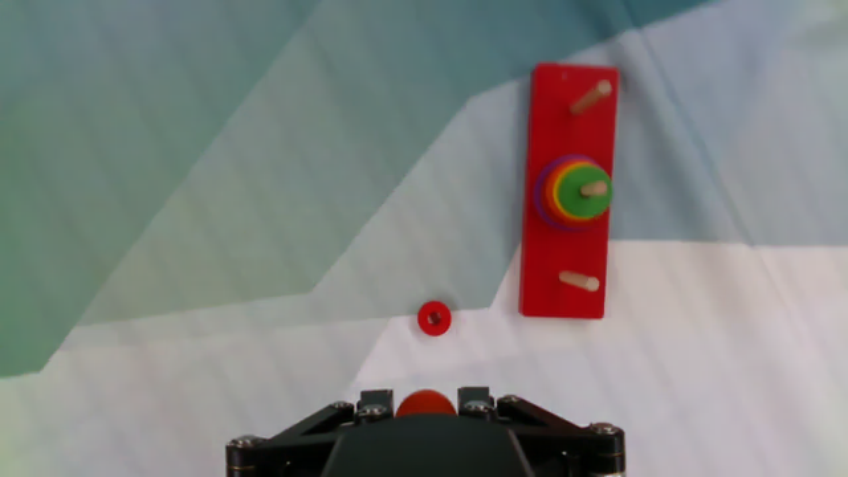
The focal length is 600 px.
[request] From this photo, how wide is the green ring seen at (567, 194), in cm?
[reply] I'd put it at 3.3cm.
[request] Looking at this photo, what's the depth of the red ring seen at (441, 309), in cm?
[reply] It's about 42.5cm away.
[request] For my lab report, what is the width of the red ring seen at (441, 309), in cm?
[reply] 2.3cm wide.
